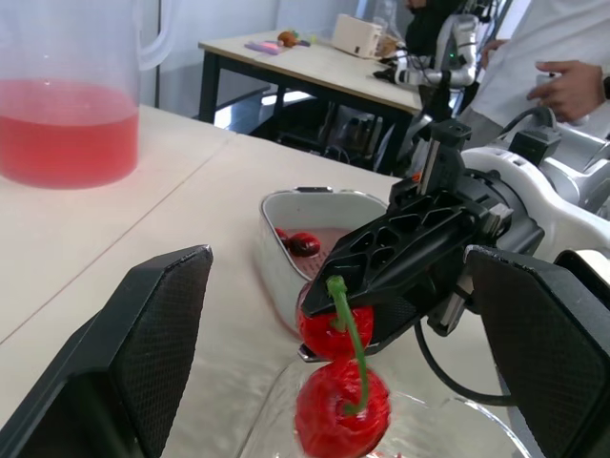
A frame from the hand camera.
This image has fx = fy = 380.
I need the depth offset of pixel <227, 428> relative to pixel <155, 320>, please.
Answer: Depth difference is 18.5 cm.
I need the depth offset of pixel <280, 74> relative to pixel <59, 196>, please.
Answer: Depth difference is 72.0 cm.
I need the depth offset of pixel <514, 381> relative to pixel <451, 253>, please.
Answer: Depth difference is -6.1 cm.
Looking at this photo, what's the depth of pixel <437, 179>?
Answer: I'd estimate 15.3 cm.
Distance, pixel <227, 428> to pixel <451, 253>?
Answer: Estimated: 19.9 cm.
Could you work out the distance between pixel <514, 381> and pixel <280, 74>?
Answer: approx 120.7 cm
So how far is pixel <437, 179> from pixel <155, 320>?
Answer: Around 12.5 cm, point to point.
